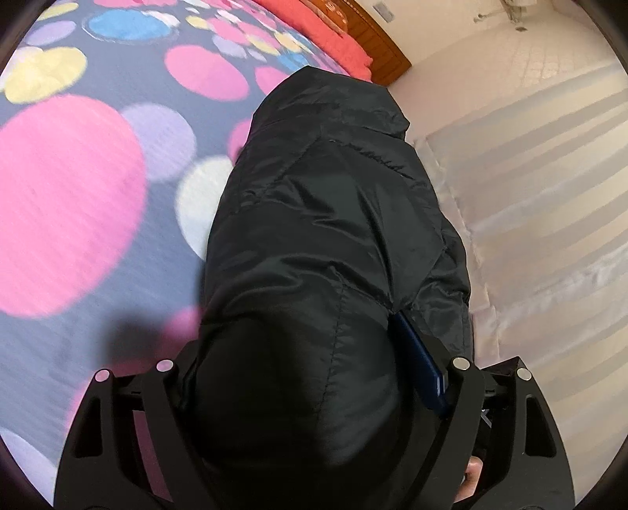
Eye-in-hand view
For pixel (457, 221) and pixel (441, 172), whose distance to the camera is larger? pixel (441, 172)
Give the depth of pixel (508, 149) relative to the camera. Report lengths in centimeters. 61.0 cm
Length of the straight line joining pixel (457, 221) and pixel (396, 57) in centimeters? 134.3 cm
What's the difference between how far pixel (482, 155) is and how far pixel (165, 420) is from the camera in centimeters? 64.4 cm
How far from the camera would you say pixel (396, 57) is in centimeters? 118.9 cm
